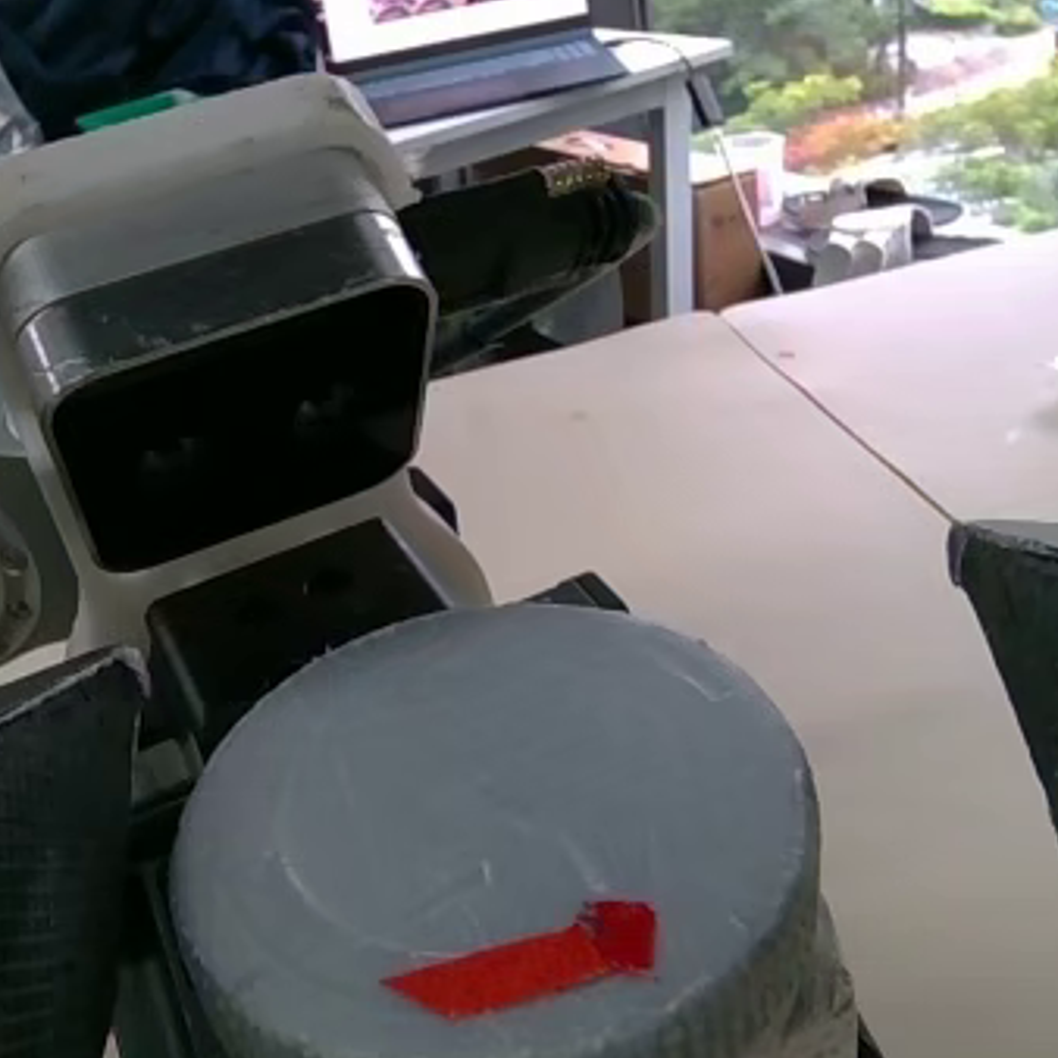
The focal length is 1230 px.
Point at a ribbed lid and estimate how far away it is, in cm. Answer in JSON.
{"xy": [499, 874], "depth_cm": 8.3}
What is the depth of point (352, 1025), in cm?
7.7
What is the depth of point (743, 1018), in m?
0.08
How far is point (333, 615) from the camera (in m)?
0.14
